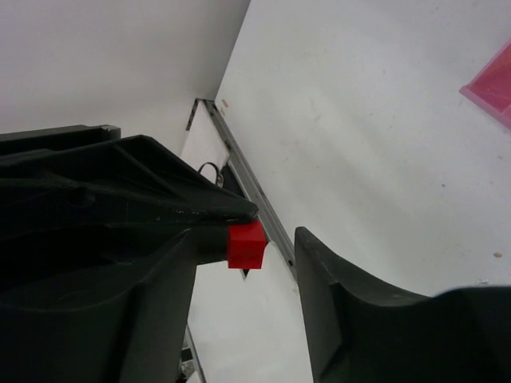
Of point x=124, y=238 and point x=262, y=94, point x=262, y=94 is lower.
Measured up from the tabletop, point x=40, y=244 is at 303 millimeters.
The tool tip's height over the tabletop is 221 millimeters.
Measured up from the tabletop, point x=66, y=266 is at 294 millimeters.
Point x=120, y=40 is 185 millimeters above the tabletop.
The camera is 298 millimeters above the tabletop.
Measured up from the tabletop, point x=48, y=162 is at 299 millimeters.
